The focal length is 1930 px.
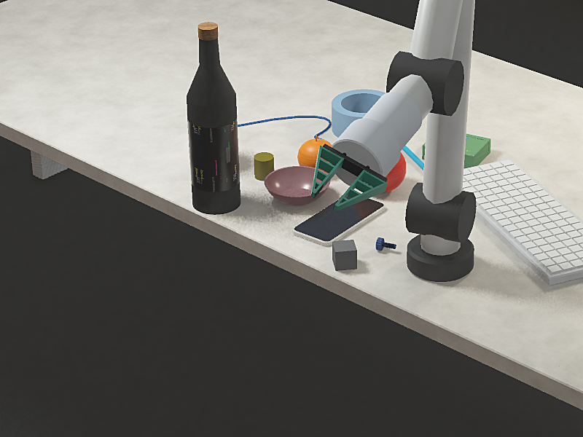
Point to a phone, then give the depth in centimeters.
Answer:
(337, 222), 293.8 centimeters

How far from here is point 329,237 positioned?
9.504 ft

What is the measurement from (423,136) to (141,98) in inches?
20.15

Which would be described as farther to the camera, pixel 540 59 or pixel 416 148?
pixel 540 59

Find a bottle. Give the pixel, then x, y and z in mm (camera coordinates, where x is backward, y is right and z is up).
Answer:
[213, 131], at (-2916, -119, 132)

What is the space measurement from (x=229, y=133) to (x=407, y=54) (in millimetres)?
471

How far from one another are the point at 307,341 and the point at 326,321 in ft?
0.279

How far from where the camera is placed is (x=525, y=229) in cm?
288.7

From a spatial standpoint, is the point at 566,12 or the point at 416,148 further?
the point at 566,12

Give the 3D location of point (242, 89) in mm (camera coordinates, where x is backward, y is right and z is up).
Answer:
(-3384, -86, 227)

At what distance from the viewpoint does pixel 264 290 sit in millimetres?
4156

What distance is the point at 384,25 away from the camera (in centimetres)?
361.6

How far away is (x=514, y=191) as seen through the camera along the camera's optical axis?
9.818 feet

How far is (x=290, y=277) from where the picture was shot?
165.30 inches

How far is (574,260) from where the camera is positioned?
2.802 meters

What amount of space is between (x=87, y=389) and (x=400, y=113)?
61.52 inches

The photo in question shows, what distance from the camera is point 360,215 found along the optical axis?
2.956 meters

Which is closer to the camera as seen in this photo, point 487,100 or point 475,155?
point 475,155

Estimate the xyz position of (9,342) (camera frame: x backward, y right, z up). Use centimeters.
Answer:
(-399.8, -58.5, -25.8)
